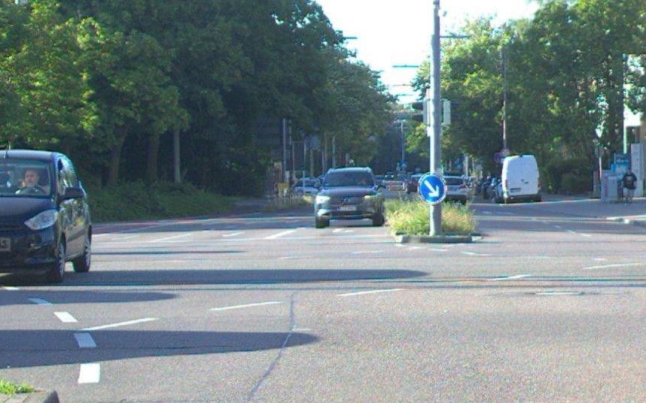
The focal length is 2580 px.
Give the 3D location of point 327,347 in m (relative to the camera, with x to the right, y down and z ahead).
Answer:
(0.04, 1.06, 18.74)

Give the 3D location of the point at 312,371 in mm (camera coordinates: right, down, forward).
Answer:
(-67, 1106, 16869)

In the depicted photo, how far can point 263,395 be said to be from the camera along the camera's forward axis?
604 inches

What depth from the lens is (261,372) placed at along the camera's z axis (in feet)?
55.5

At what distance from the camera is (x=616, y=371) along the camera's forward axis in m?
16.5

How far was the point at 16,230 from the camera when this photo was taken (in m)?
30.1

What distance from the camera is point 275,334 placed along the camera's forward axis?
2025cm

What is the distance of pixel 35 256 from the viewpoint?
30108 mm

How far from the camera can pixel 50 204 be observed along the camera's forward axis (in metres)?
30.3

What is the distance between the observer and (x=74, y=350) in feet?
62.6

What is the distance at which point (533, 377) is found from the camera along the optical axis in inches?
636
